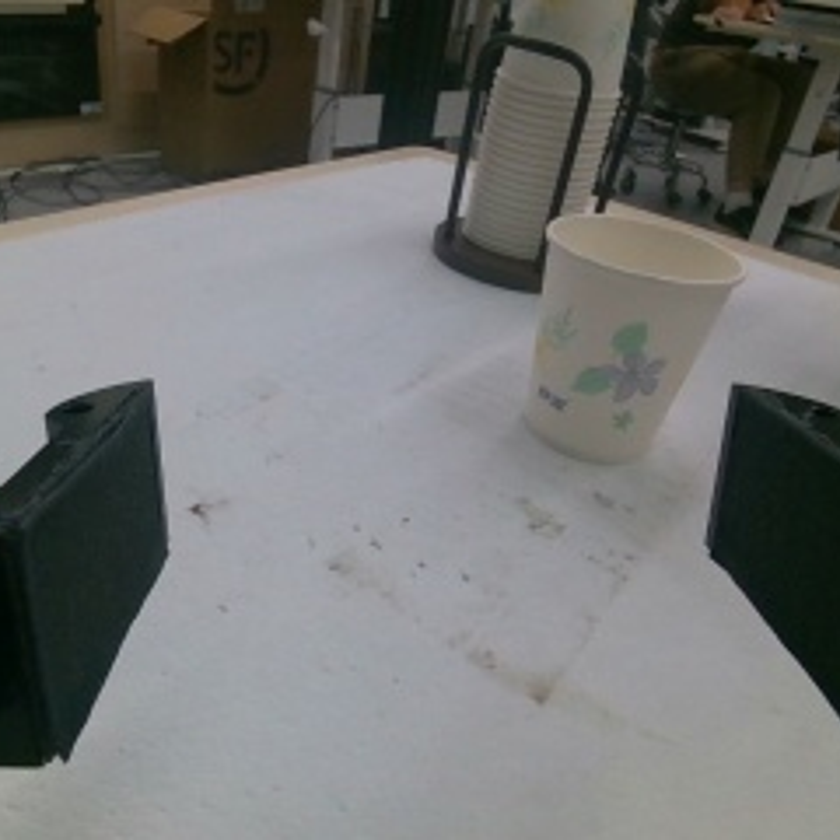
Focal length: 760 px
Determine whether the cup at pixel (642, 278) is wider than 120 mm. no
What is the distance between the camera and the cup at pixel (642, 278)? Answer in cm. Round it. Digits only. 26
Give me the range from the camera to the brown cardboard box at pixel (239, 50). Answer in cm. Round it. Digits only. 244
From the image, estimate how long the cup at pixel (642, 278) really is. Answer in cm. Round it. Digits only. 10
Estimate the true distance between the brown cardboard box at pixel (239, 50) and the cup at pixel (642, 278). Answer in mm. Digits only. 2524
